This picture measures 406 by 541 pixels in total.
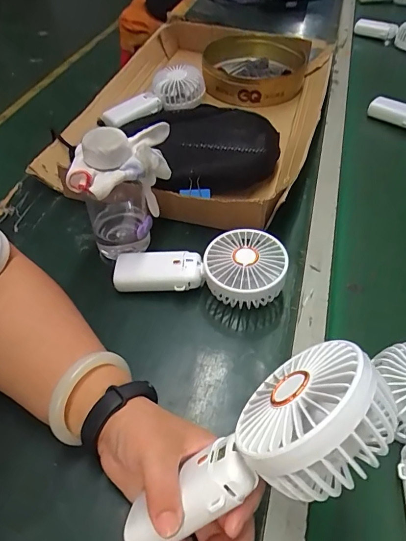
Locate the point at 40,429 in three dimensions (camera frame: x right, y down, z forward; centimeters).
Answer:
(-13.8, 13.5, 33.3)

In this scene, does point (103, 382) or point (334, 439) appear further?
point (103, 382)

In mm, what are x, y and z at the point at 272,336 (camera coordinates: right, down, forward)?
(73, 70, 409)

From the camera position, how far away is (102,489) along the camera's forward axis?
0.318m

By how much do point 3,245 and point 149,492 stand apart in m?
0.249

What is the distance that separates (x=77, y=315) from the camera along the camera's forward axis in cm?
36.3

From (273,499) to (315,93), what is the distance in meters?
0.579

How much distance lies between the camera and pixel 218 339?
1.333 ft

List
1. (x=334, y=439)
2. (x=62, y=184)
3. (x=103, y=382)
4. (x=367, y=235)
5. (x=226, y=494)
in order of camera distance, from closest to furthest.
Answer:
1. (x=334, y=439)
2. (x=226, y=494)
3. (x=103, y=382)
4. (x=62, y=184)
5. (x=367, y=235)

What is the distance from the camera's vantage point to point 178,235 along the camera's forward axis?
19.74 inches

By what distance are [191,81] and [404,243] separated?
0.570m

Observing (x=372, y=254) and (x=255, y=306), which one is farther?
(x=372, y=254)

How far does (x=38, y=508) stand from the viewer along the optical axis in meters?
0.307

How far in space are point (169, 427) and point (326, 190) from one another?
470 mm

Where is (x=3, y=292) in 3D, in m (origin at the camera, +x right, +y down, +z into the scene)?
(-0.172, 0.019, 0.335)

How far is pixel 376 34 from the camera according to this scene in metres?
0.866

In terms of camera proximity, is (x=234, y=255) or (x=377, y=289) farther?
(x=377, y=289)

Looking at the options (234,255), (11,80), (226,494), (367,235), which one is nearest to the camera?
(226,494)

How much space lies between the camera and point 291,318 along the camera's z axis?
0.417 meters

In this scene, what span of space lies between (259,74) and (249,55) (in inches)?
4.36

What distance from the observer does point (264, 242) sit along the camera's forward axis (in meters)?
0.432

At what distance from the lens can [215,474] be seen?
0.227 m

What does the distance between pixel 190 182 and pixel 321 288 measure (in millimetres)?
209
